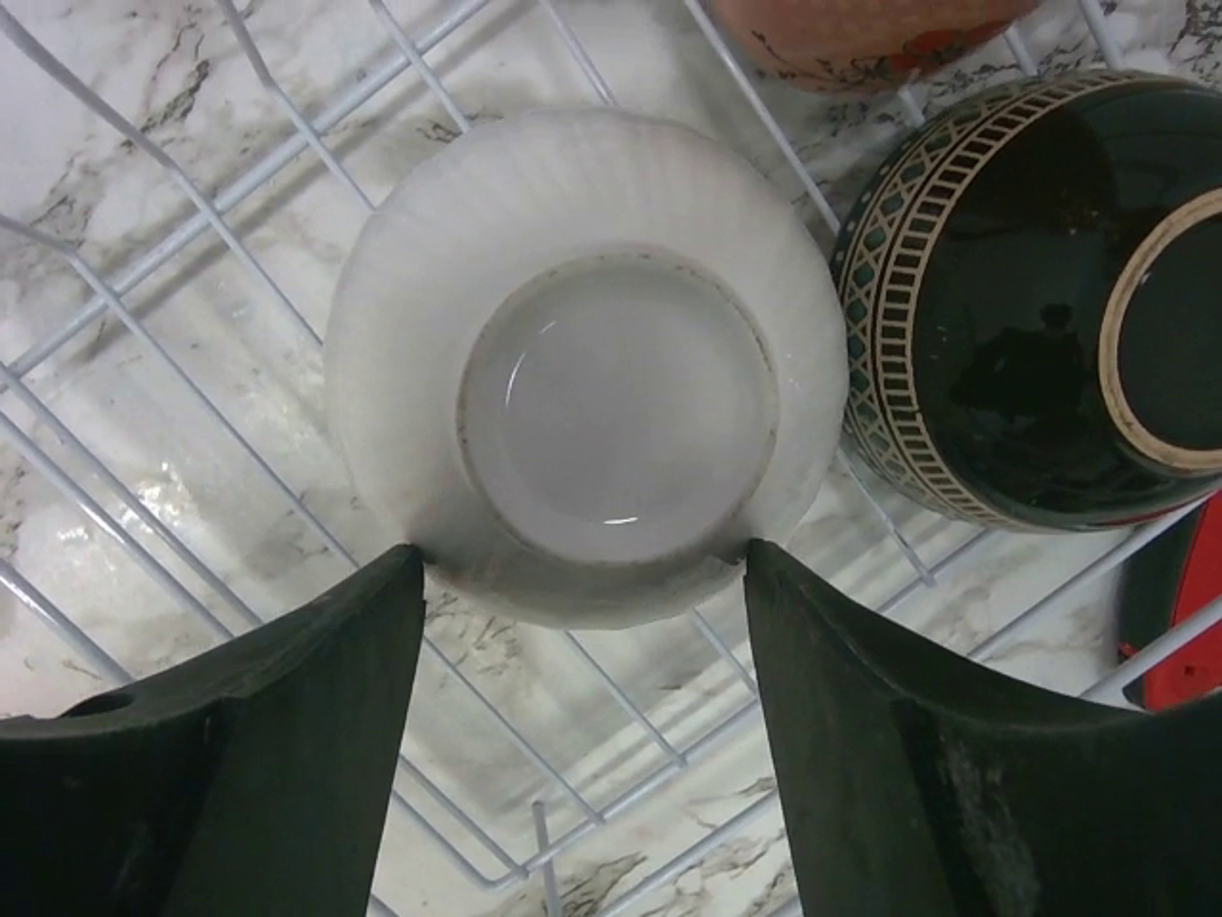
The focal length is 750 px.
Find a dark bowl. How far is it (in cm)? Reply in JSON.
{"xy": [1012, 325], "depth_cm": 14.5}
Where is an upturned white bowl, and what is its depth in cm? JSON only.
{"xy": [611, 383], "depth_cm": 13.5}
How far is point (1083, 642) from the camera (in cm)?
25.6
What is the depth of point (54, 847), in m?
0.054
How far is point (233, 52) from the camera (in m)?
0.186
